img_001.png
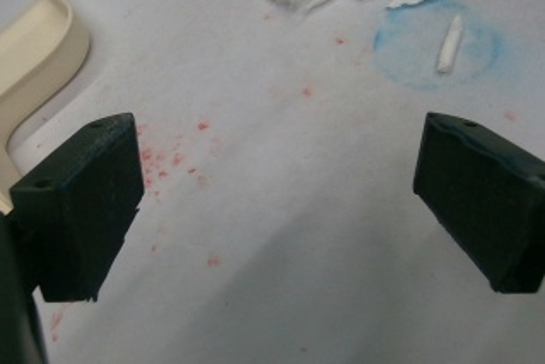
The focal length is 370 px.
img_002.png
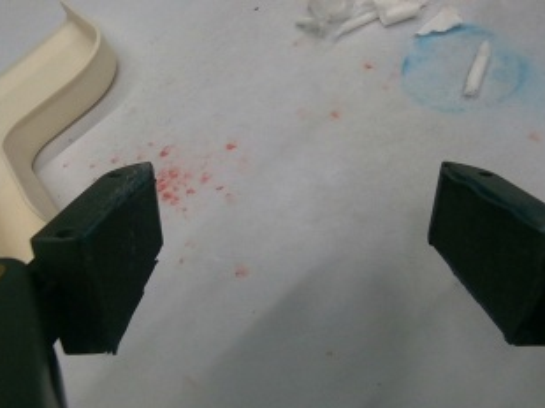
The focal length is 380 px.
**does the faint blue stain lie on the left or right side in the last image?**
Right.

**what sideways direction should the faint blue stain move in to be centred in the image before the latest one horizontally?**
Left.

